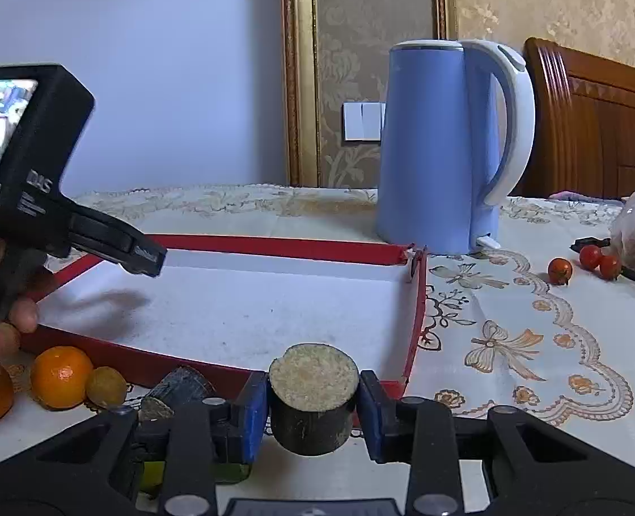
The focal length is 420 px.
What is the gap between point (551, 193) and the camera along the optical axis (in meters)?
0.938

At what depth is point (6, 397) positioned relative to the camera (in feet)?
0.693

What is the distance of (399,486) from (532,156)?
102.9 cm

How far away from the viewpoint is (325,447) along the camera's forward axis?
0.131 meters

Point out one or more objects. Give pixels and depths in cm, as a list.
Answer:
- blue kettle [436,146]: 41.2 cm
- small brownish fruit [106,385]: 22.2 cm
- tablecloth [544,356]: 26.8 cm

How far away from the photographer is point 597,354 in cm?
26.2

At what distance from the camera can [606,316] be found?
0.308 metres

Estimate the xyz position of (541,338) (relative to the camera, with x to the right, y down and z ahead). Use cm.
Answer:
(17.1, 6.0, 28.7)

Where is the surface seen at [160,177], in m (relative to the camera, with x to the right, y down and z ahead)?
(-0.405, -0.212, 1.030)

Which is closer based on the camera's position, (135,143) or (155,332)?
(155,332)

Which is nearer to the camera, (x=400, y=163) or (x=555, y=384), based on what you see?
(x=555, y=384)

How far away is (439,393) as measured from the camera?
24.0 cm

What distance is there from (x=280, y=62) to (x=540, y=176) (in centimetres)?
70.9

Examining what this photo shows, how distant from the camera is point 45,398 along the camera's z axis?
8.32 inches

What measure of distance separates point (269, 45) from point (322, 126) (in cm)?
25.3

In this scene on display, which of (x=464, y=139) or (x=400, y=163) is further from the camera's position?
(x=400, y=163)

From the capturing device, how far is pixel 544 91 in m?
0.910

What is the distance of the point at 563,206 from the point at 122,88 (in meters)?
1.023
